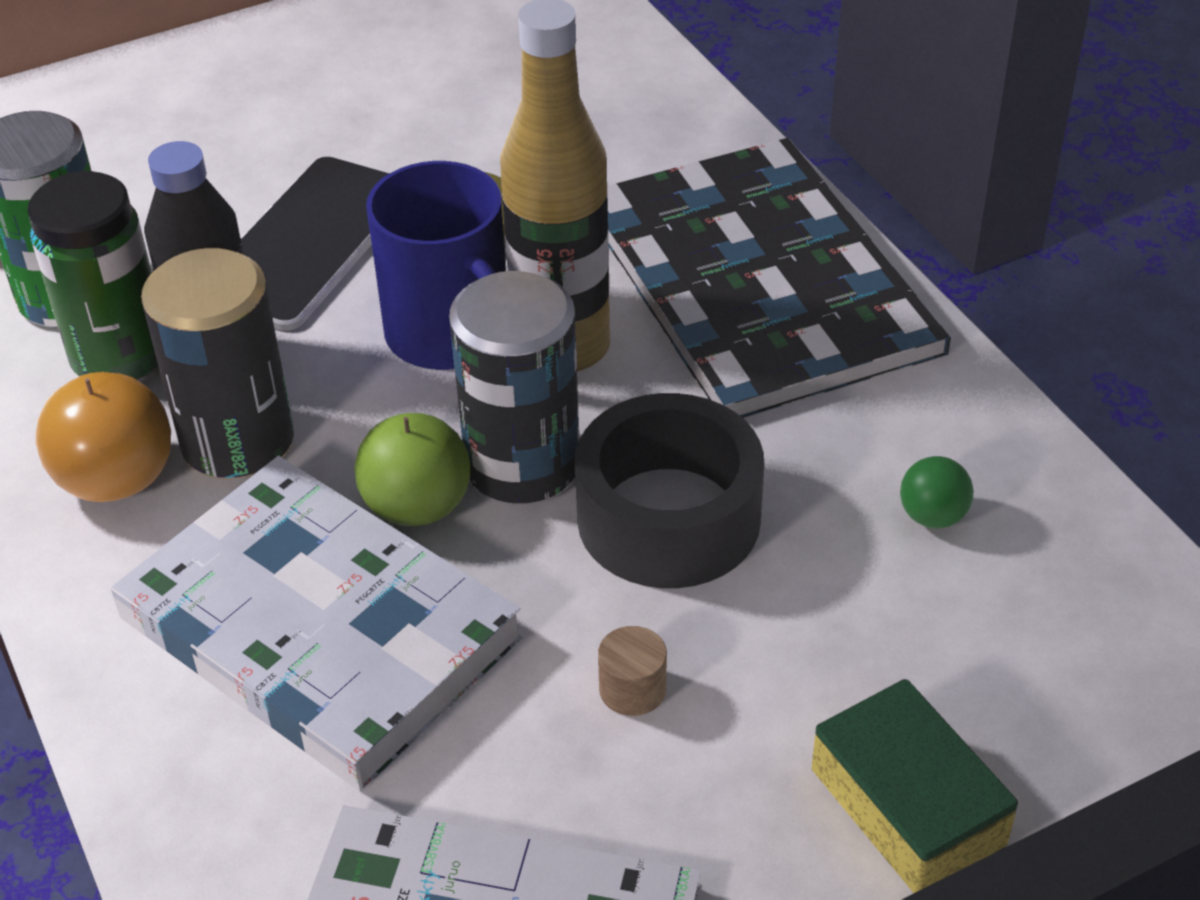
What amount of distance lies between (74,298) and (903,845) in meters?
0.557

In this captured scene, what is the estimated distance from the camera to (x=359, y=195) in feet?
4.045

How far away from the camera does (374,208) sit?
3.584 feet

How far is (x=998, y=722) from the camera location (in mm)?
936

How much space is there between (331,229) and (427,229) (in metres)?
0.096

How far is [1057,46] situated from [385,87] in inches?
38.35

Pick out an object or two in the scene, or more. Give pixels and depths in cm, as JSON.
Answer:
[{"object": "can", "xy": [517, 385], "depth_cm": 97.5}, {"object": "phone", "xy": [312, 236], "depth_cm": 120.4}]

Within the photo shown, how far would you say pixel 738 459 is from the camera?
1010 millimetres

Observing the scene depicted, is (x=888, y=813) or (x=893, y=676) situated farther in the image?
(x=893, y=676)

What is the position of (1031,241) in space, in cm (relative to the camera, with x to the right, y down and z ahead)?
(51.9, -25.1, 223.8)

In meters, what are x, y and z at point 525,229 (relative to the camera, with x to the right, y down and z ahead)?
(-0.042, -0.124, 1.048)

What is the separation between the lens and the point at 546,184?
3.349ft

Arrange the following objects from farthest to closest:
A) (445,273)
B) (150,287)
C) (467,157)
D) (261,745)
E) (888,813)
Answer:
1. (467,157)
2. (445,273)
3. (150,287)
4. (261,745)
5. (888,813)

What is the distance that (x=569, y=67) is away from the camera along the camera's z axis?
98.9 centimetres

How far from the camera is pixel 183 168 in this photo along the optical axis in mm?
1016

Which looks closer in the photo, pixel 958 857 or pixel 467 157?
pixel 958 857

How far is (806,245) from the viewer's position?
1.177 metres

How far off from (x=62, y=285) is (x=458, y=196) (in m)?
0.237
